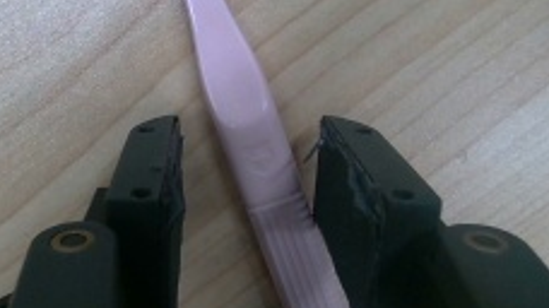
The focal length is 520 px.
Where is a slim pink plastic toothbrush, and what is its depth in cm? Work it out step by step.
Location: (237, 109)
Edges: (236, 179), (293, 158)
Span in the image = sqrt((293 - 236)^2 + (179 - 158)^2) = 61 px
True span ≈ 1.3 cm
Depth = focal length * true span / span in the image = 520 * 1.3 / 61 = 11.1 cm
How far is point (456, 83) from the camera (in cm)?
11.4
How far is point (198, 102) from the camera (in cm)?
10.9
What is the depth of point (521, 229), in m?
0.12
